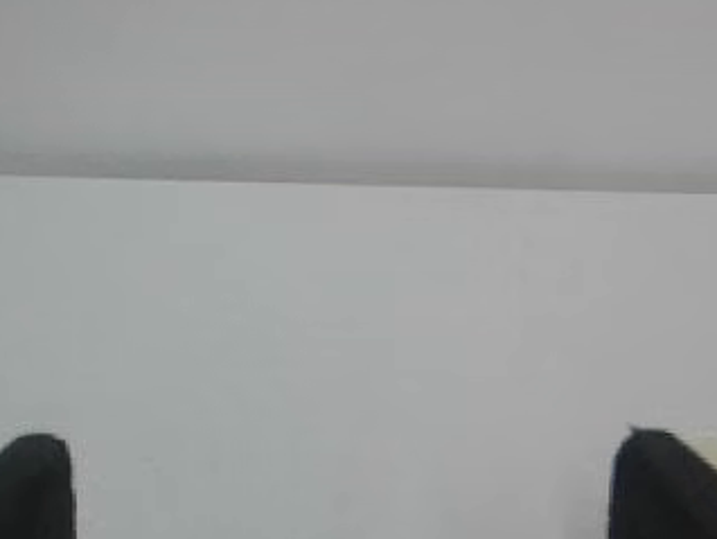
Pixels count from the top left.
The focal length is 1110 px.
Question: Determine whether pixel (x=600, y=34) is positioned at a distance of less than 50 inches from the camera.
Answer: Yes

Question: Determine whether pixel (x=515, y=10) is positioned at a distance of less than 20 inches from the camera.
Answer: No

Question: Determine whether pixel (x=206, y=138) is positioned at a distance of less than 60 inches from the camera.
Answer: Yes

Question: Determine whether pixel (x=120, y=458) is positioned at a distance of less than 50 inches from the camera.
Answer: Yes

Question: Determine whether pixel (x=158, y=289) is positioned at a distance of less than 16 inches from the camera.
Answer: No

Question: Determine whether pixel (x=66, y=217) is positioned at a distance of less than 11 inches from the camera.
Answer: No

